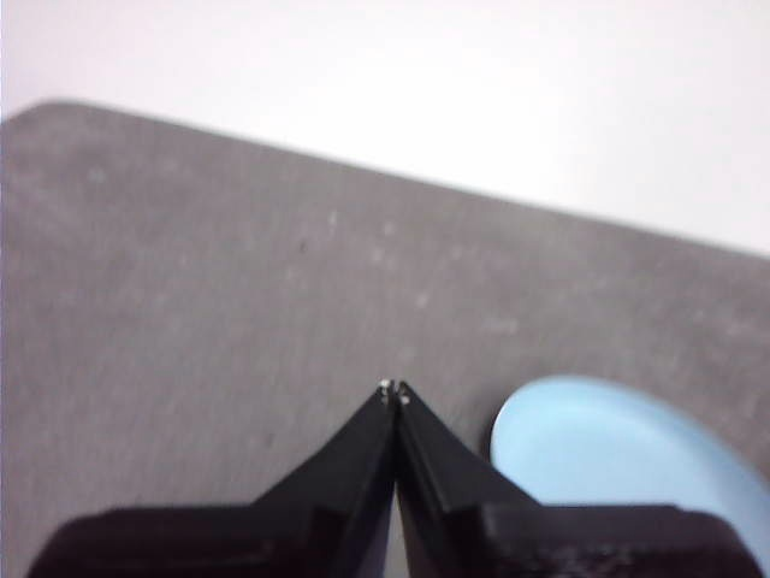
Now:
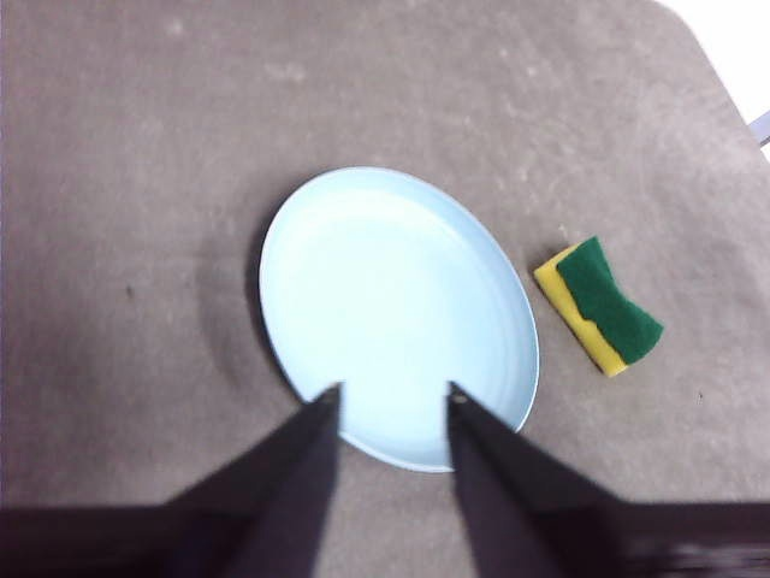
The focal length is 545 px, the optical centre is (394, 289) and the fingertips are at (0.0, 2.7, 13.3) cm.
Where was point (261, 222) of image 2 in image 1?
[489, 419]
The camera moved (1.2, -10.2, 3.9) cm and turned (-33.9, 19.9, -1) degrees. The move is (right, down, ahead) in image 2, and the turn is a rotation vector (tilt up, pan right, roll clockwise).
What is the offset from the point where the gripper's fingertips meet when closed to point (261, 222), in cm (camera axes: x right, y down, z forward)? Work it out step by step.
In image 1: (489, 419)
Lens distortion: small
With the camera's turn undone = (489, 419) rotated by (33.9, -19.9, 1) degrees = (292, 82)
Disparity in y = 82 - 222 = -140 px
Pixels from centre = 82 - 289 = -207 px
Depth = (focal length * move down - pixels from centre * move ahead) / disparity = (545 * (-10.2) - (-207) * 3.9) / (-140) = (-5559 - (-807.3)) / (-140) = -4751.7 / (-140) = 33.9 cm
Right of the camera = (x - centre x) * depth / focal length = (261 - 394) * 33.9 / 545 = -8.3 cm
Down from the camera = (y - centre y) * depth / focal length = (222 - 289) * 33.9 / 545 = -4.2 cm
From the fingertips = (right, down, depth) - fingertips = (-8.3, -4.2, 33.9) - (0.0, 2.7, 13.3) = (-8.3, -6.9, 20.6) cm
Would the fingertips close on that exact spot? no
